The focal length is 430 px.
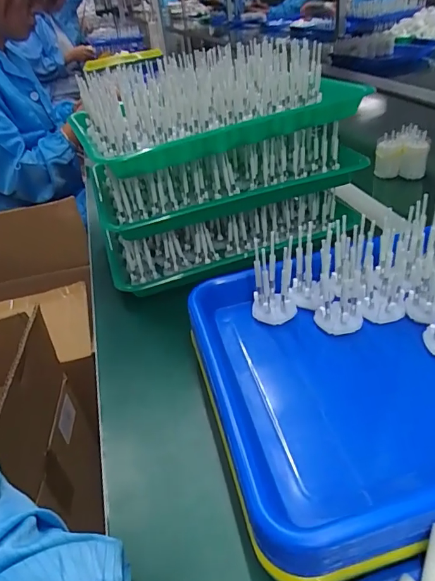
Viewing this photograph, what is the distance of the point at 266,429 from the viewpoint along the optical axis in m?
0.30

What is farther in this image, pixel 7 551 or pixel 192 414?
pixel 192 414

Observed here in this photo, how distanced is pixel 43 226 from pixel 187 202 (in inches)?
25.13

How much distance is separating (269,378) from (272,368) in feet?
0.04

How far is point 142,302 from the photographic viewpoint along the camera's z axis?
526mm

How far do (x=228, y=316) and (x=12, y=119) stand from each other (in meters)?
0.87

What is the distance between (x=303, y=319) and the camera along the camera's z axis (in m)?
0.38

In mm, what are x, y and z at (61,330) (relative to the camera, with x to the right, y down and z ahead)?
(-297, 76, 822)

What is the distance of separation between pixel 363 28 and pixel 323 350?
2.08 m

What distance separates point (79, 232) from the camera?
100.3 centimetres

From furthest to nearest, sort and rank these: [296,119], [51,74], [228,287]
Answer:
[51,74], [296,119], [228,287]

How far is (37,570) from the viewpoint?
232 millimetres

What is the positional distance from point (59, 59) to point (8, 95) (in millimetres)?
1755

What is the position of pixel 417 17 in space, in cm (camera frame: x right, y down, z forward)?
(82.3, -112.2, 177.7)

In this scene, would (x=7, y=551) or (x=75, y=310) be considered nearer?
(x=7, y=551)

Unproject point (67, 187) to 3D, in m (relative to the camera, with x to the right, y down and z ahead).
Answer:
(-0.368, -0.253, 1.065)

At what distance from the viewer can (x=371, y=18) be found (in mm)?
1883

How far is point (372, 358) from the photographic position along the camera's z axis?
0.34 meters

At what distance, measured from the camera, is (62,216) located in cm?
98.9

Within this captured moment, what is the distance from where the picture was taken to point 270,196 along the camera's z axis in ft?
1.68

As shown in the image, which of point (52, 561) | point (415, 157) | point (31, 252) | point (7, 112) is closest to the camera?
point (52, 561)

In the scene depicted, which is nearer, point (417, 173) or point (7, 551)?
point (7, 551)

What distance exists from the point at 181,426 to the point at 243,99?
0.38m
